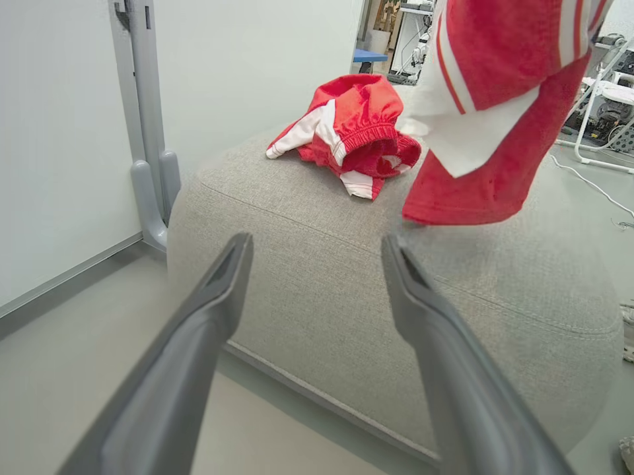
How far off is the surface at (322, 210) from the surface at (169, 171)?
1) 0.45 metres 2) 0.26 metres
1
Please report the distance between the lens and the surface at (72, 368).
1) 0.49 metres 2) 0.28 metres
1
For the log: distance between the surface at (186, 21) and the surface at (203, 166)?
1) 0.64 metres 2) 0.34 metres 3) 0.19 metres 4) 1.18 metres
2
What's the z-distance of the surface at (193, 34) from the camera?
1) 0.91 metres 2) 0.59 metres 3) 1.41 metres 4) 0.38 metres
2
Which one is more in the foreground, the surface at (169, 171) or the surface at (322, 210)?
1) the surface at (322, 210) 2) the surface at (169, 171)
1
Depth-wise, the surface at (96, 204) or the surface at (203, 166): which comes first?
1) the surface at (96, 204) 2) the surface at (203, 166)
2
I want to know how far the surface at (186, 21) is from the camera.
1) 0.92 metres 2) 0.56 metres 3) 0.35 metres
2
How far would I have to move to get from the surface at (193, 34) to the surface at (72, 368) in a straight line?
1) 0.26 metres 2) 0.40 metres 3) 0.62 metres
3
